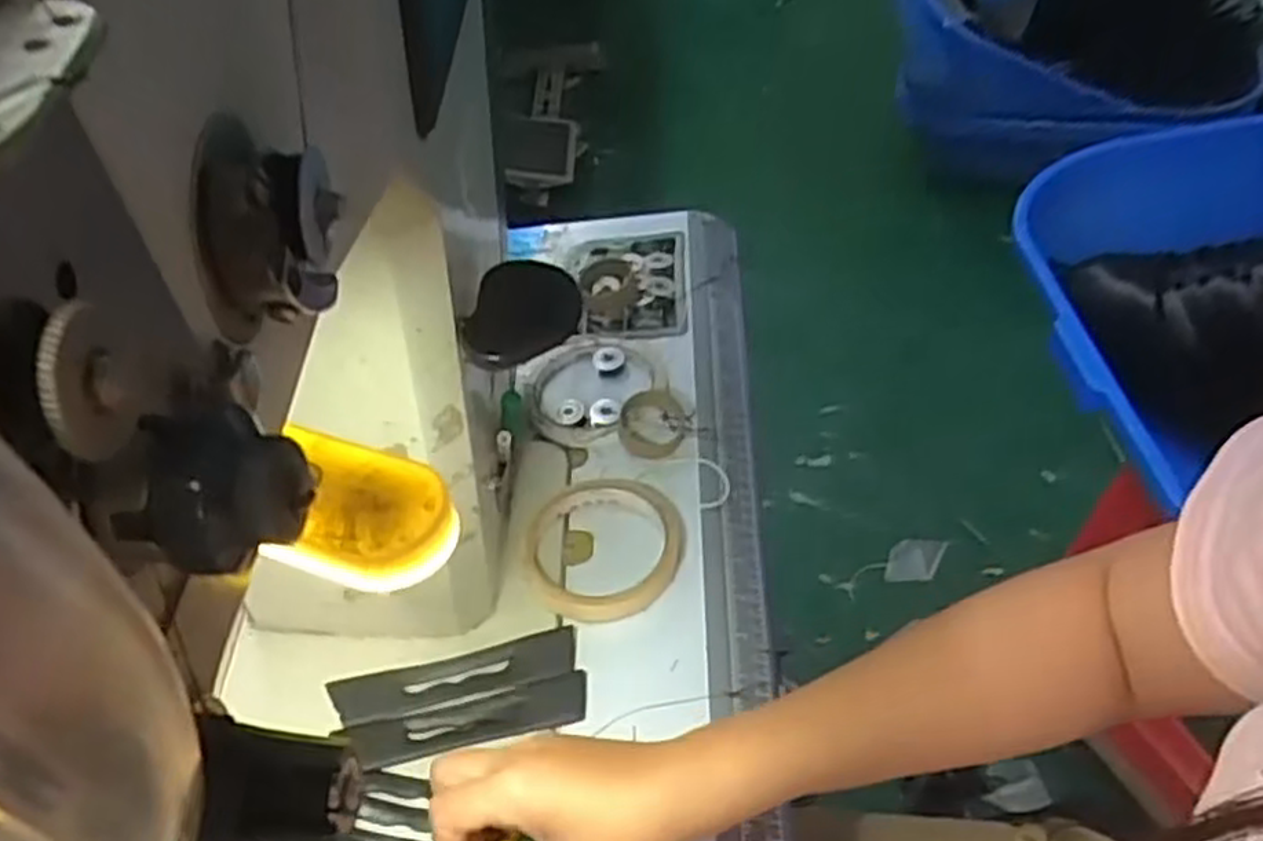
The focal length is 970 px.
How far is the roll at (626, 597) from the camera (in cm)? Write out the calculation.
Edge pixels: (525, 547), (685, 547)
Physical size ≈ 9.0 cm
Apparent size = 685 - 525 = 160 px
Depth = focal length * physical size / apparent size = 970 * 9.0 / 160 = 54.6 cm
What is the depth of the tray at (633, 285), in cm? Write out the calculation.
Edge pixels: (571, 268), (682, 268)
Physical size ≈ 7.8 cm
Apparent size = 682 - 571 = 111 px
Depth = focal length * physical size / apparent size = 970 * 7.8 / 111 = 68.2 cm
